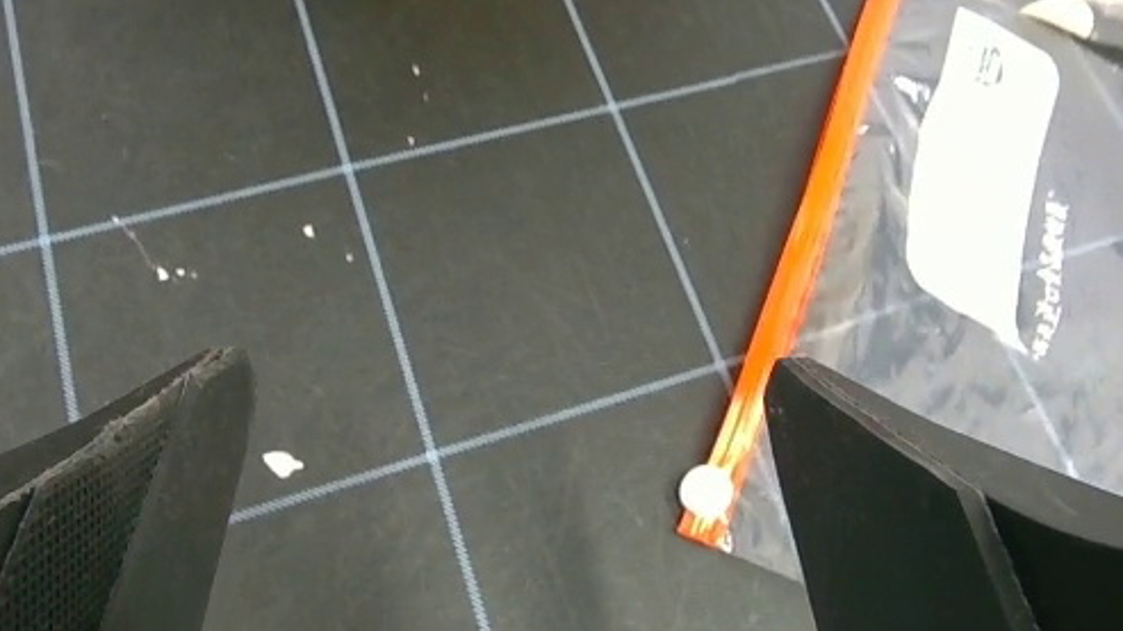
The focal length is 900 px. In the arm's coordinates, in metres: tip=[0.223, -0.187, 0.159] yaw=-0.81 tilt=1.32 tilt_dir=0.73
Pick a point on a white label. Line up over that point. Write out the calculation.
White label: at (985, 130)
Where the gripper would land: (455, 529)
Offset right in the picture ≈ 0.212 m
Offset up in the picture ≈ 0.159 m
Picture right, in the arm's axes = (cos(yaw), sin(yaw)) = (cos(-0.81), sin(-0.81)) = (0.689, -0.724)
Picture up, in the arm's axes = (-sin(yaw), cos(yaw)) = (0.724, 0.689)
Move = offset right × picture right + offset up × picture up = 0.212 × (0.689, -0.724) + 0.159 × (0.724, 0.689) = (0.261, -0.044) m
Goal = tip + move = (0.223, -0.187) + (0.261, -0.044) = (0.484, -0.231) m
Distance to move = √(0.261² + (-0.044)²) = 0.265 m
Already lined up (within 0.02 m)? 0.265 ≥ 0.02, so no
